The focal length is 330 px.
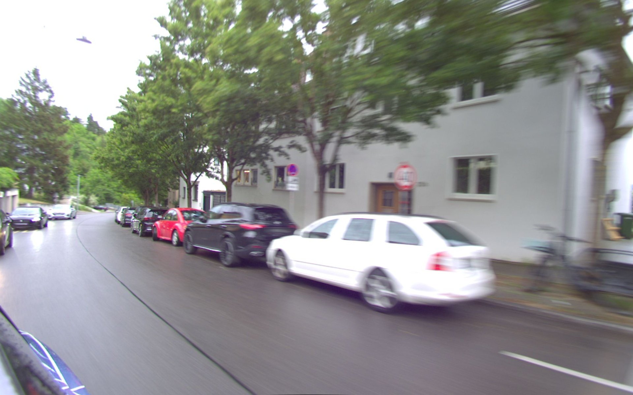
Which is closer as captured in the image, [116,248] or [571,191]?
[571,191]

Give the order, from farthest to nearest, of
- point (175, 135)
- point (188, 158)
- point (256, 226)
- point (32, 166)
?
point (32, 166) → point (188, 158) → point (175, 135) → point (256, 226)

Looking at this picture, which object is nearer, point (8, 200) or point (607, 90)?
point (607, 90)

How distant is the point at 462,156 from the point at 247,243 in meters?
7.28

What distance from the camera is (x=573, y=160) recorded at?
8431mm

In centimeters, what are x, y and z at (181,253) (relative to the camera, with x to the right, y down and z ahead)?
(-491, 210, 1242)

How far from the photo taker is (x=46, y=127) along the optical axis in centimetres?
5375

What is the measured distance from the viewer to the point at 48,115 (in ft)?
166

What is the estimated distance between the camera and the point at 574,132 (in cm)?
864

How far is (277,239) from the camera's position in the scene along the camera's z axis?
23.5ft

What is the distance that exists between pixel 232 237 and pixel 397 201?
6.84 metres

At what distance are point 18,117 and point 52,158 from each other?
6.99 meters

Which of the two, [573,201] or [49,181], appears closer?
[573,201]

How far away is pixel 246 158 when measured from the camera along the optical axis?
556 inches

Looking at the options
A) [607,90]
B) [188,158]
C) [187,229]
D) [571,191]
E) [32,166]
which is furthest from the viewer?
[32,166]

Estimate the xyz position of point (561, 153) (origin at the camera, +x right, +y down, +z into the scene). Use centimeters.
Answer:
(636, -105, 837)

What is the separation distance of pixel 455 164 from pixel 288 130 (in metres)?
6.40

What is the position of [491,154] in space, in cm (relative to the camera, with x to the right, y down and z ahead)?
(533, -121, 978)

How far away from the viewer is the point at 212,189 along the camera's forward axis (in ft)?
96.3

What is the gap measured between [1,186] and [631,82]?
41968 millimetres

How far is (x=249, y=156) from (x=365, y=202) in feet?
17.0

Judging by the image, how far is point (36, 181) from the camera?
50.4m

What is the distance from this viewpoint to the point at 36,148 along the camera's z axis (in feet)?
164
